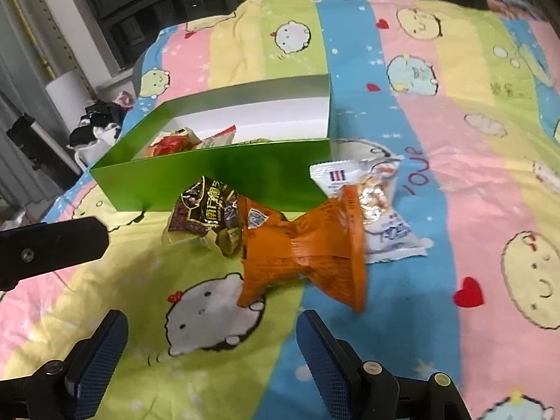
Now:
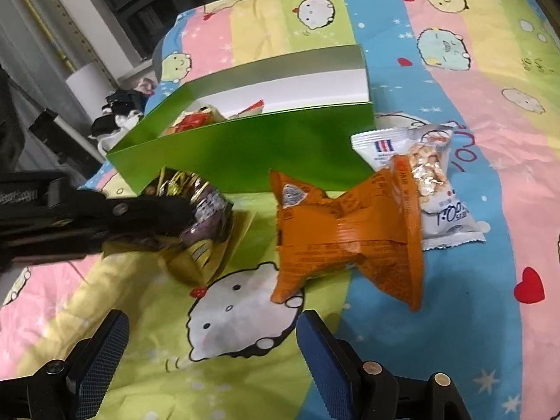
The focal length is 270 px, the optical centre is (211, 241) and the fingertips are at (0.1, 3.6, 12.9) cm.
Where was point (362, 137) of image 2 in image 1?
[319, 167]
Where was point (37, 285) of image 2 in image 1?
[21, 291]
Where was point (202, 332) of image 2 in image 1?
[179, 331]
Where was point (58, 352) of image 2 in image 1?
[46, 353]
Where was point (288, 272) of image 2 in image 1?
[250, 281]
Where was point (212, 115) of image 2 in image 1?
[188, 137]
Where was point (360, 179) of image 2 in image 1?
[316, 203]
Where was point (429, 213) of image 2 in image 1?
[373, 233]
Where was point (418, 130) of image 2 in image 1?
[369, 162]
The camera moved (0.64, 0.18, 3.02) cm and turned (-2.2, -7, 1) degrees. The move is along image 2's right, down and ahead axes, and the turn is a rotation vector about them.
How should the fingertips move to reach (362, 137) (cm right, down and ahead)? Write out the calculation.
In image 1: (319, 167)
Lens distortion: too large to triangulate
Estimated depth ≈ 14.0 cm
Right of the camera ≈ 9.4 cm
Down from the camera ≈ -6.5 cm
Offset = (right, down, depth) - fingertips = (9.4, -6.5, 14.0) - (0.1, 3.6, 12.9) = (9.3, -10.1, 1.1) cm
Between the fingers? no
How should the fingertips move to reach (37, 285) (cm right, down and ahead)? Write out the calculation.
In image 1: (21, 291)
Lens distortion: too large to triangulate
Estimated depth ≈ 28.1 cm
Right of the camera ≈ -21.6 cm
Down from the camera ≈ 5.4 cm
Offset = (right, down, depth) - fingertips = (-21.6, 5.4, 28.1) - (0.1, 3.6, 12.9) = (-21.7, 1.8, 15.2) cm
Between the fingers? no
